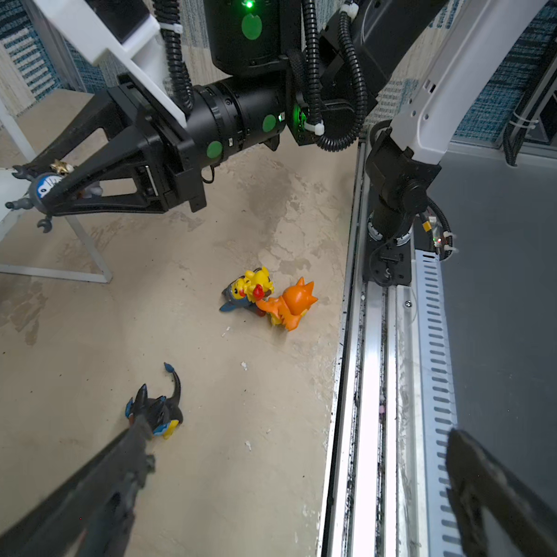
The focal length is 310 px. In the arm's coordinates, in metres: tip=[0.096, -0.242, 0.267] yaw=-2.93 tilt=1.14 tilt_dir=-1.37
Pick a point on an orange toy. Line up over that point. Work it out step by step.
Orange toy: pixel (286, 308)
Spot straight below the gripper: (288, 507)
Error right in the picture ≈ -0.005 m
Error up in the picture ≈ 0.186 m
Picture right, in the arm's axes = (cos(yaw), sin(yaw)) = (cos(-2.93), sin(-2.93)) = (-0.978, -0.210)
Picture up, in the arm's axes = (-sin(yaw), cos(yaw)) = (0.210, -0.978)
Move = error right * picture right + error up * picture up = -0.005 * (-0.978, -0.210) + 0.186 * (0.210, -0.978) = (0.044, -0.181) m
Target = tip + move = (0.096, -0.242) + (0.044, -0.181) = (0.140, -0.423) m
Length of the move = sqrt(0.044^2 + (-0.181)^2) = 0.186 m
Already lined up (within 0.02 m)? 0.186 >= 0.02, so no
